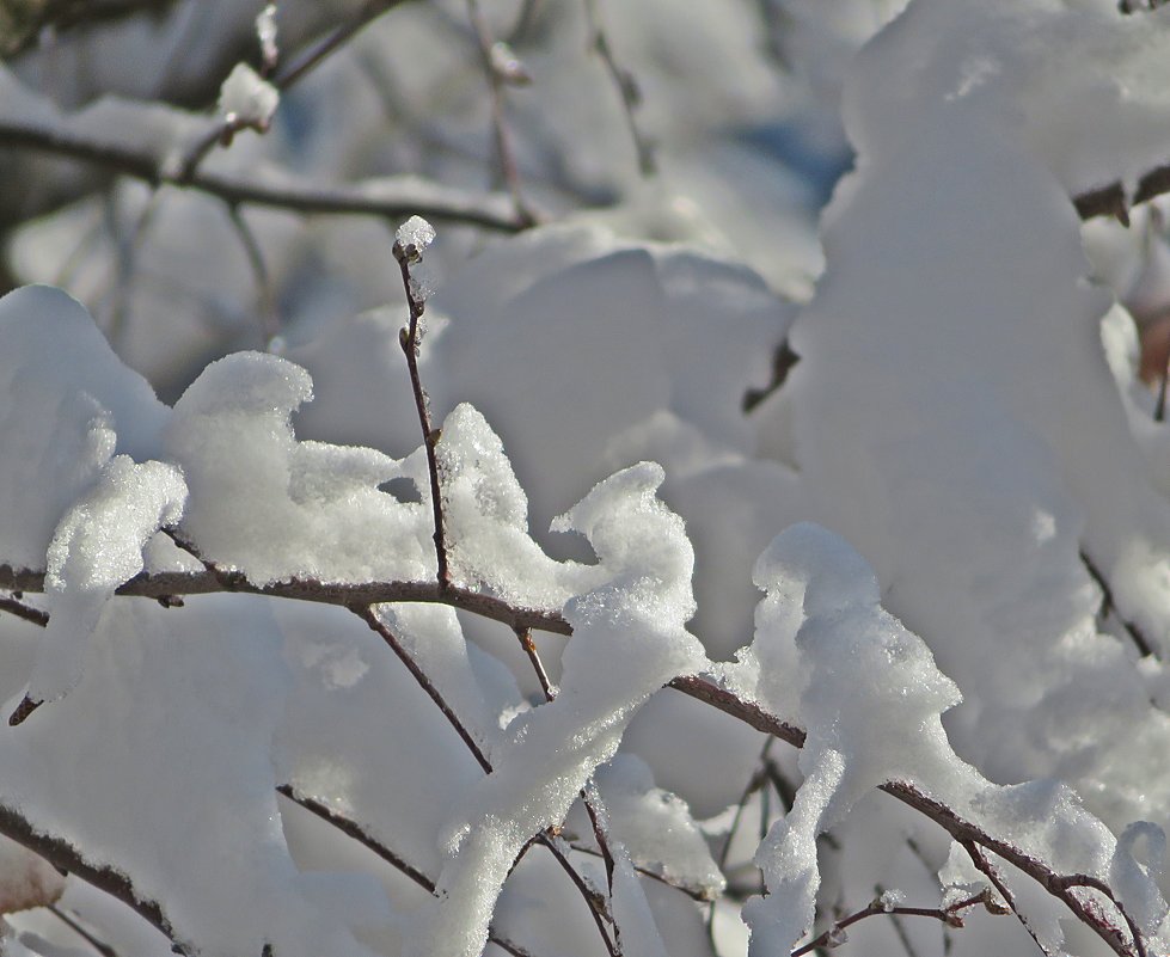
(1) Range to the dark brown twig at pixel 423,403?
Solution: About 36.5 cm.
(2) How far does the dark brown twig at pixel 423,403 extend at its longest?
Solution: About 7.2 cm.
